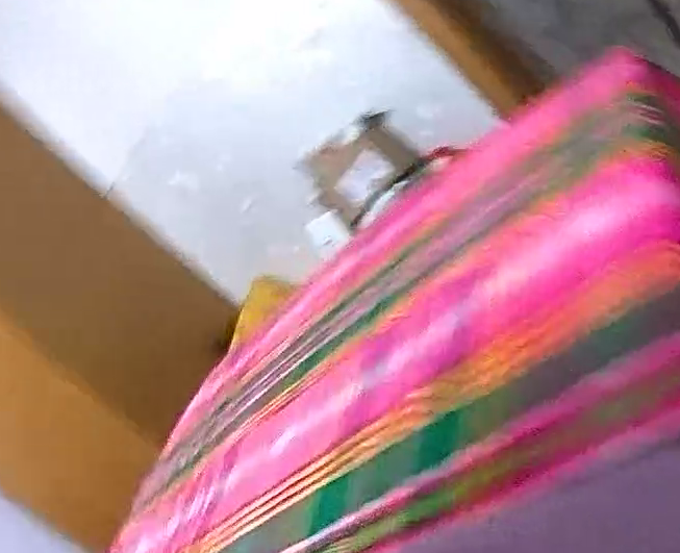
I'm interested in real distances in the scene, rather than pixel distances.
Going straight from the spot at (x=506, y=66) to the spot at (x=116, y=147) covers 109 centimeters.
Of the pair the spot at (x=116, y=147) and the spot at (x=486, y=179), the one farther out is the spot at (x=116, y=147).
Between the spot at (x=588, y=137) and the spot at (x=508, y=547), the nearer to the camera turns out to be the spot at (x=508, y=547).
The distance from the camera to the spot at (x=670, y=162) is 32 centimeters.
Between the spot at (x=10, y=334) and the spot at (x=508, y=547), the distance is 152 centimeters.
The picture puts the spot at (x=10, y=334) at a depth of 143 centimeters.
